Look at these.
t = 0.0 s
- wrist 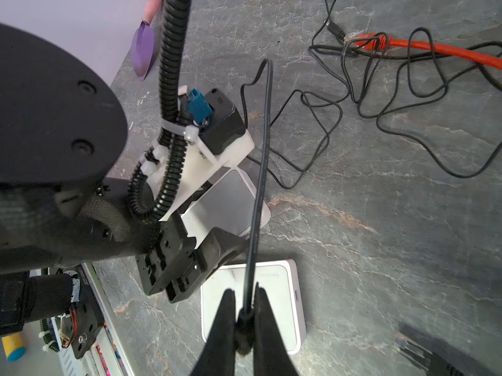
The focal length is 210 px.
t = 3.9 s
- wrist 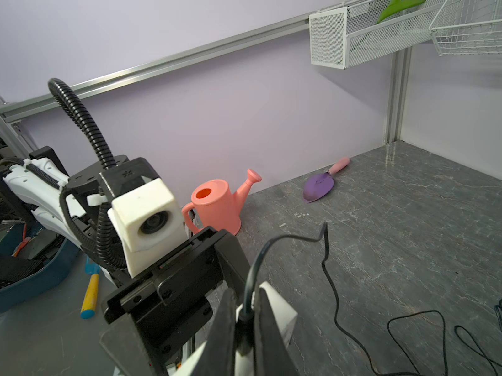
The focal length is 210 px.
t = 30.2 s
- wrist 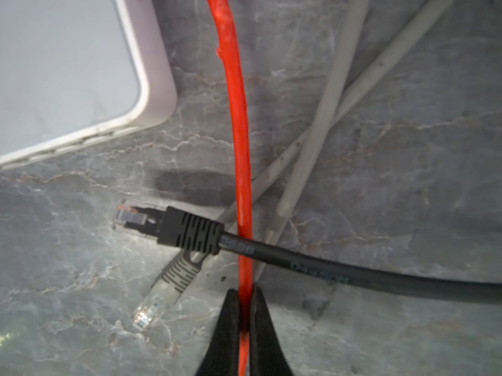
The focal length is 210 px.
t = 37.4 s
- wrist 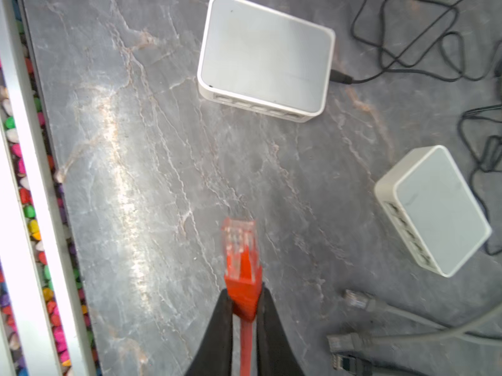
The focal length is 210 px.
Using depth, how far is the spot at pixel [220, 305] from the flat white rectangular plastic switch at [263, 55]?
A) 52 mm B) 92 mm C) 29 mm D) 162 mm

D)

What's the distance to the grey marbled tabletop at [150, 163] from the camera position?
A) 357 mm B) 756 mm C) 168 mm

C)

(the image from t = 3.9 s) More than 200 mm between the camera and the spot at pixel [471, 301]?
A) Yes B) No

A)

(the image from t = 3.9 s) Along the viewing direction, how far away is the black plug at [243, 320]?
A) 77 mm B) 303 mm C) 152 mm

A)

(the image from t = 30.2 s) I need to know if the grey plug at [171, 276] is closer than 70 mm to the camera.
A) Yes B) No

B)

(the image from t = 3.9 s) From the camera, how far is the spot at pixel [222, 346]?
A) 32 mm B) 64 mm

B)

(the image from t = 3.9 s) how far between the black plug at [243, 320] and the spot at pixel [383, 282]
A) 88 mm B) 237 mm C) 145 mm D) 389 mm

D)

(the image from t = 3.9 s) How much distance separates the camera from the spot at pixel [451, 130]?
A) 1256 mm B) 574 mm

B)

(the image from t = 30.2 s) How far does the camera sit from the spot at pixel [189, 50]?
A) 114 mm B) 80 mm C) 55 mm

B)

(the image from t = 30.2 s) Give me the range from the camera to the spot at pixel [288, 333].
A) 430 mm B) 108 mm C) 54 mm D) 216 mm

B)

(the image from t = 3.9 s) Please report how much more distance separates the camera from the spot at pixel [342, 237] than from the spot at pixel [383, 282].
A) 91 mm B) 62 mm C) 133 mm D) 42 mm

A)

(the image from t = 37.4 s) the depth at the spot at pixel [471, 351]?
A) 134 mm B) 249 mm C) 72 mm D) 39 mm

B)

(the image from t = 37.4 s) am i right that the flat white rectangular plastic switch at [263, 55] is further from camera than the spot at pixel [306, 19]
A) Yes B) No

B)

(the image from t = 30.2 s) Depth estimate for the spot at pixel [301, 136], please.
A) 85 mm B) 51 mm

A)

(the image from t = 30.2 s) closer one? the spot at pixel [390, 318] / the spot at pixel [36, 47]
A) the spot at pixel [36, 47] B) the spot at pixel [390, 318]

A)

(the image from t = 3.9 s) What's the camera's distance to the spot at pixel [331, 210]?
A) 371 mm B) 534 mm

B)

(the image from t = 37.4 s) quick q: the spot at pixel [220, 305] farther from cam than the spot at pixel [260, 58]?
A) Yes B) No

B)

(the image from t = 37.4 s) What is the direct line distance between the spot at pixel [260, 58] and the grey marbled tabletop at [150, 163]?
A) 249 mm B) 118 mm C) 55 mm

B)

